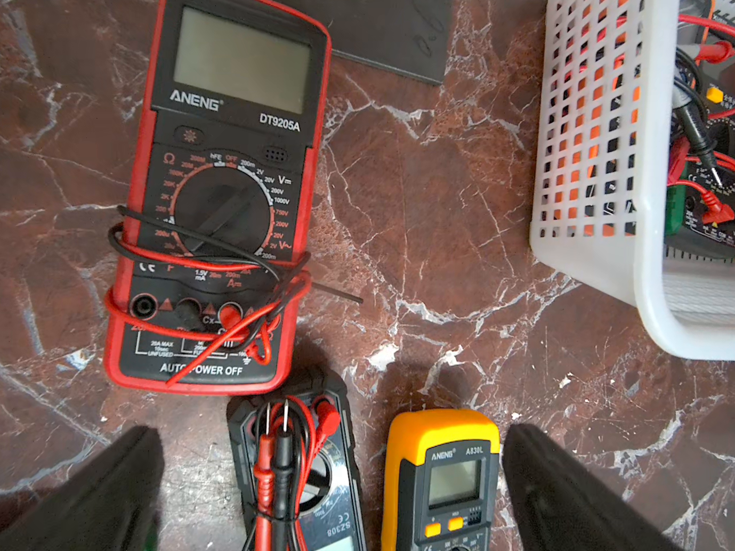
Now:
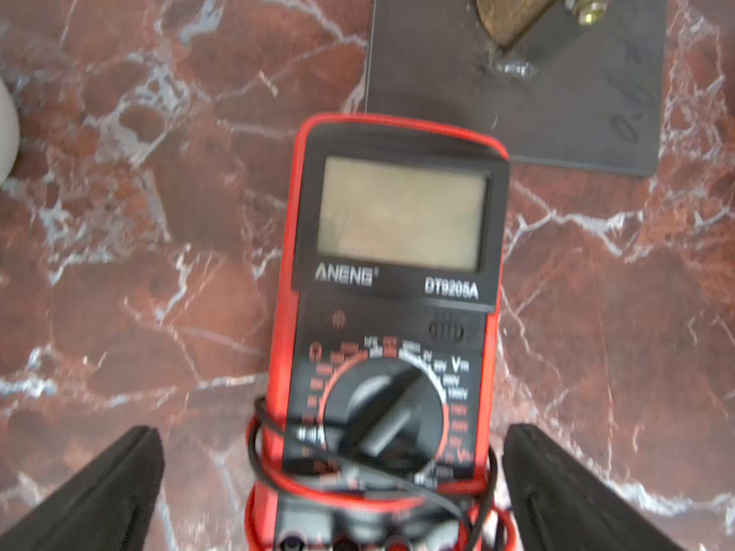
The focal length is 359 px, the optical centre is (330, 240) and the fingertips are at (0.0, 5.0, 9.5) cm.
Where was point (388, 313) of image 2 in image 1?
[229, 136]
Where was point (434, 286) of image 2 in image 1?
[266, 120]
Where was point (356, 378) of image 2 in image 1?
[202, 182]
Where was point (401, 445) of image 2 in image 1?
[236, 234]
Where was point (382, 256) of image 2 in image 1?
[227, 92]
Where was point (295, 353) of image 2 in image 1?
[152, 158]
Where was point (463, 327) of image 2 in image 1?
[288, 153]
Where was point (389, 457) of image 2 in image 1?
[227, 241]
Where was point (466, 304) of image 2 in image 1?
[290, 137]
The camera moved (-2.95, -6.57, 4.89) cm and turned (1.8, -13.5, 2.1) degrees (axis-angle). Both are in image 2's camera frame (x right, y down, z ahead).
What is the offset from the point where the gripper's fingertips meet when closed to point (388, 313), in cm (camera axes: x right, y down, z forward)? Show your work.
In image 1: (229, 136)
Lens distortion: small, but non-square pixels can throw off triangulation
Depth ≈ 13.3 cm
Right of the camera ≈ 2.1 cm
Down from the camera ≈ 2.5 cm
From the fingertips = (right, down, depth) - fingertips = (2.1, 2.5, 13.3) - (0.0, 5.0, 9.5) = (2.1, -2.5, 3.8) cm
Is that point where the fingertips would close? no
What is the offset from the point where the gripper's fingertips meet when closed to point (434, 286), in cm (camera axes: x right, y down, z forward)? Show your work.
In image 1: (266, 120)
Lens distortion: small, but non-square pixels can throw off triangulation
Depth ≈ 13.4 cm
Right of the camera = (x - centre x) * depth / focal length = (434 - 330) * 13.4 / 359 = 3.9 cm
Down from the camera = (y - centre y) * depth / focal length = (286 - 240) * 13.4 / 359 = 1.7 cm
From the fingertips = (right, down, depth) - fingertips = (3.9, 1.7, 13.4) - (0.0, 5.0, 9.5) = (3.9, -3.3, 3.9) cm
Is that point where the fingertips would close? no
